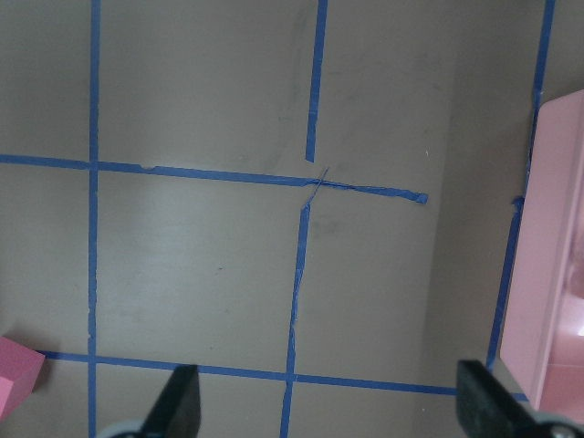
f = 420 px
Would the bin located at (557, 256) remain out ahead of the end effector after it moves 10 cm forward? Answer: Yes.
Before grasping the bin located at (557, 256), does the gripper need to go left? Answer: No.
